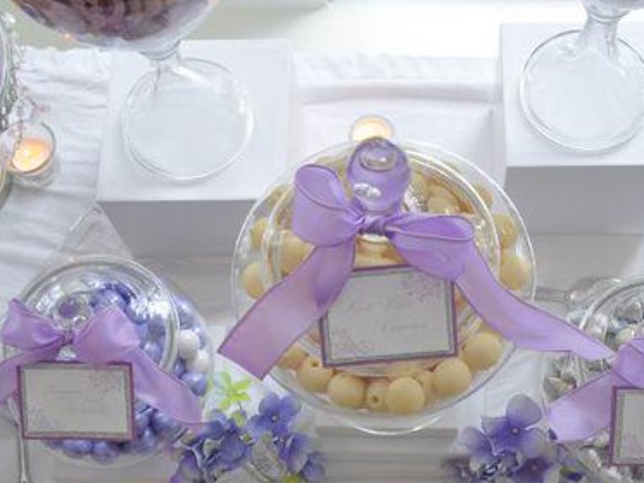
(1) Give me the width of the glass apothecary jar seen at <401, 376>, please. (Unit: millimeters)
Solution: 201 millimeters
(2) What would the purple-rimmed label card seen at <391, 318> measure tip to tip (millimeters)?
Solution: 90 millimeters
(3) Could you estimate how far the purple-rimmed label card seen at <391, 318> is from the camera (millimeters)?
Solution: 1046 millimeters
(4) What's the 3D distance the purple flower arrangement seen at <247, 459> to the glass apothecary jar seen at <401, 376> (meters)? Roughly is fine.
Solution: 0.16 meters
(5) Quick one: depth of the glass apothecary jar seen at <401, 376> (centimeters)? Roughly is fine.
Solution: 109 centimeters
